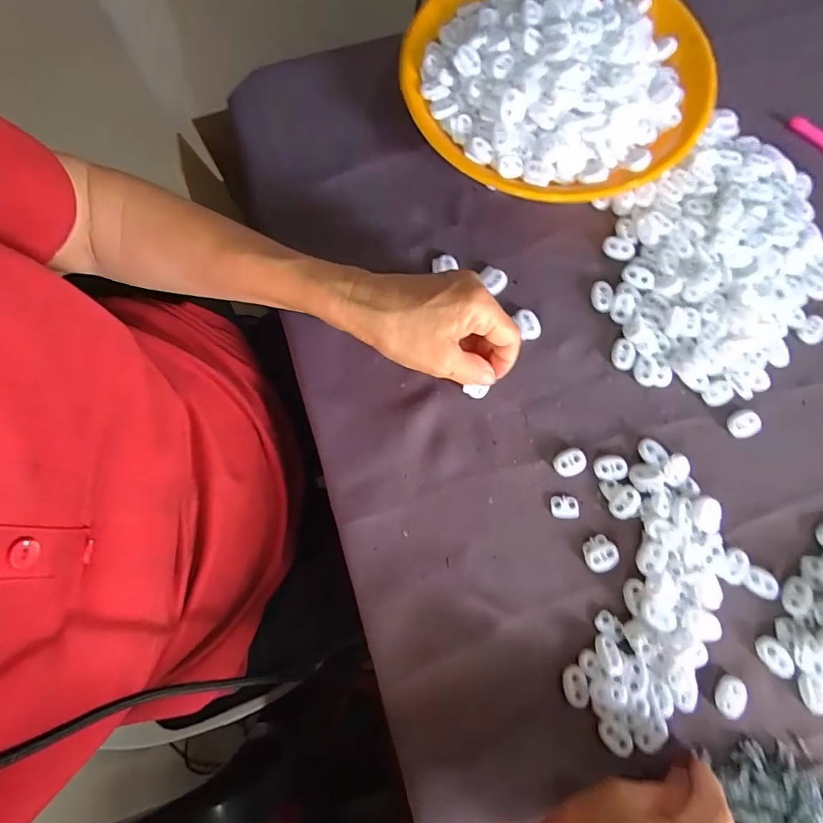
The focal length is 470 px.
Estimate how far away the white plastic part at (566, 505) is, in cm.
32.6
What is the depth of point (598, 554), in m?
0.316
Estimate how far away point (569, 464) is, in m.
0.331
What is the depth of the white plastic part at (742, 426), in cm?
33.8
